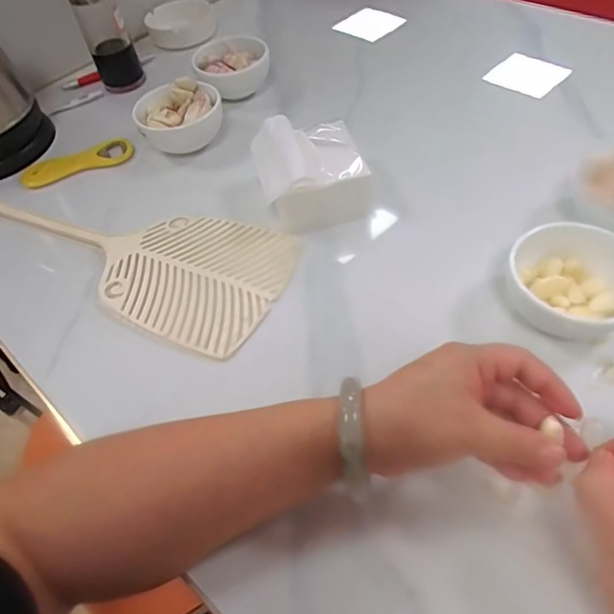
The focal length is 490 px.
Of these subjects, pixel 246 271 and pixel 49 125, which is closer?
pixel 246 271

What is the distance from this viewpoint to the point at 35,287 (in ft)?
2.299

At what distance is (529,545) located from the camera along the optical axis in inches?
10.94

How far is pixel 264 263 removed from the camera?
17.85 inches

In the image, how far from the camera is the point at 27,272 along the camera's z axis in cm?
67.7

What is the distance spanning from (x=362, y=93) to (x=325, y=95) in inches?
1.82

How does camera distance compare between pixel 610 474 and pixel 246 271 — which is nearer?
pixel 610 474

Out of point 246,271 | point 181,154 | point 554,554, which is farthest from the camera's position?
point 181,154

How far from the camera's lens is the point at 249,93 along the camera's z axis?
2.075 feet

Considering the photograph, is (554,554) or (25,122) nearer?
(554,554)

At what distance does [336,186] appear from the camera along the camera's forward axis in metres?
0.438

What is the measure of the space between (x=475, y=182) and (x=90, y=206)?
0.460 m

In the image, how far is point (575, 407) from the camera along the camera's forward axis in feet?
0.881

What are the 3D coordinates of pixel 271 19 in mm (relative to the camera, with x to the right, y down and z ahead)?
(-57, -464, 784)

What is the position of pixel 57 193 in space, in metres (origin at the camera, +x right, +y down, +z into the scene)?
(-0.305, -0.139, 0.594)

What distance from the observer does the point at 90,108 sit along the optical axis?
0.672 meters

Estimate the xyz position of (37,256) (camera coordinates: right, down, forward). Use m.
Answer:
(-0.374, -0.071, 0.677)

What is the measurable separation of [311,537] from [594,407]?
0.681 feet

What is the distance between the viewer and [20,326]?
708 millimetres

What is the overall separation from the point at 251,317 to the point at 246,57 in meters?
0.384

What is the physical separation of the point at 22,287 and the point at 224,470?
0.547 meters

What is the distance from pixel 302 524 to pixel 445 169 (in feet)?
1.305

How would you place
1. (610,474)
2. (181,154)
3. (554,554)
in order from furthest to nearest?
(181,154) > (554,554) > (610,474)
